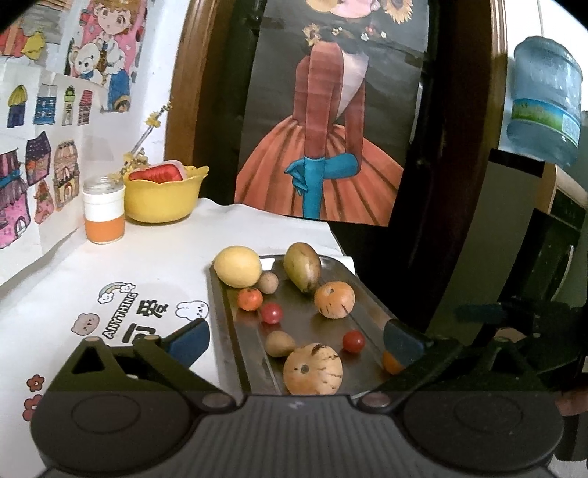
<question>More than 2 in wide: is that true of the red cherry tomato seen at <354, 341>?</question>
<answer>No.</answer>
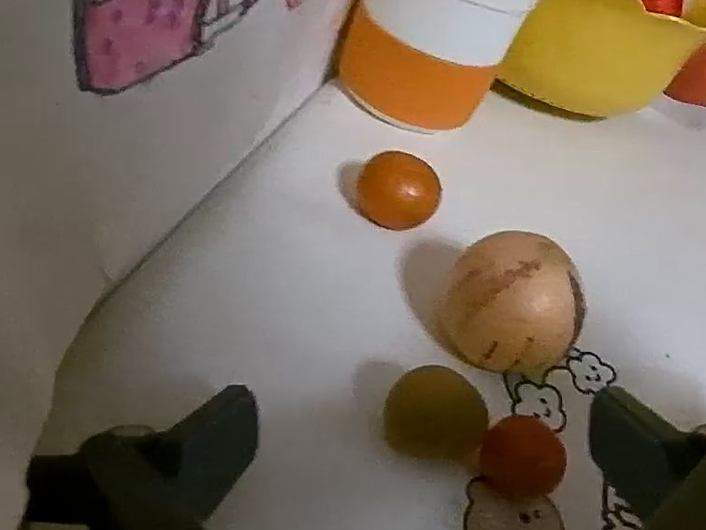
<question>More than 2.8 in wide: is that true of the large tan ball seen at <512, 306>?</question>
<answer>No.</answer>
